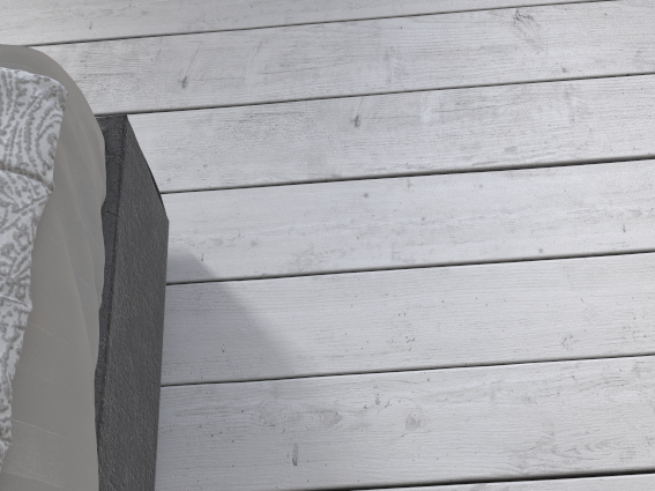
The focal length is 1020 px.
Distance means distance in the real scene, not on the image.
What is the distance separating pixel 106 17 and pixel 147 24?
8 cm

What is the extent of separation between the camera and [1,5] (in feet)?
6.42

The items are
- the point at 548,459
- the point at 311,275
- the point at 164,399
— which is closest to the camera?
the point at 548,459

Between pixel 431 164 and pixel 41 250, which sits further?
pixel 431 164

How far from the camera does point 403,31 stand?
72.6 inches

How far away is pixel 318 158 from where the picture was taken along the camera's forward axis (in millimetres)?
1715

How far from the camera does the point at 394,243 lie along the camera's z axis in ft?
5.32

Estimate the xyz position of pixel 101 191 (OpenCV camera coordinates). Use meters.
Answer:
(-0.28, -0.07, 1.28)

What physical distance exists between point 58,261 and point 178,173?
66 centimetres

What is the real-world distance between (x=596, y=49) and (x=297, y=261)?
2.16ft

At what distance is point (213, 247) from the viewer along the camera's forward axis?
5.39 feet

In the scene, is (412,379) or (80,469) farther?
(412,379)

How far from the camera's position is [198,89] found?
5.95 feet

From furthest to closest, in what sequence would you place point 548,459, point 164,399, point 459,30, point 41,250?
1. point 459,30
2. point 164,399
3. point 548,459
4. point 41,250

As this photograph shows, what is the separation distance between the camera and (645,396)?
1455mm

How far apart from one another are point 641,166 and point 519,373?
0.42 m

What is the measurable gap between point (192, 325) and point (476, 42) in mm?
717

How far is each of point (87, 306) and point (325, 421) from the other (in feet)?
1.54

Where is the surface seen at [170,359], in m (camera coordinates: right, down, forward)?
(-0.24, 0.17, 1.55)

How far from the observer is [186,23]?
1.89 metres

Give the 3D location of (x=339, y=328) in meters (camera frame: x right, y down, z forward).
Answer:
(0.02, 0.13, 1.55)

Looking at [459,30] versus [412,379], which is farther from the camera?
[459,30]

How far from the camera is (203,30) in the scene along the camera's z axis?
1.88 m
